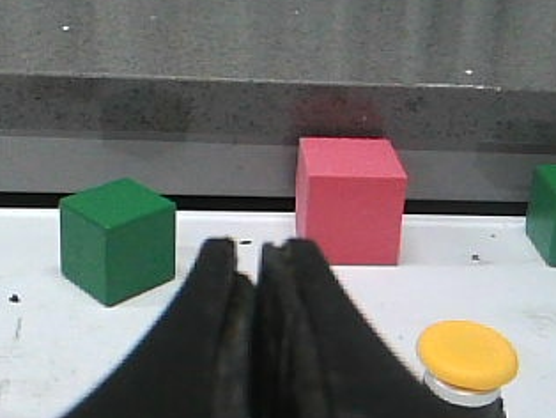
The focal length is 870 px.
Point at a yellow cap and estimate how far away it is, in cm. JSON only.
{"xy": [466, 355], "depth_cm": 32.7}
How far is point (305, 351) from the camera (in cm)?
8.6
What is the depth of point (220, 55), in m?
0.61
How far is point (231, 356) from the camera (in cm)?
8.7
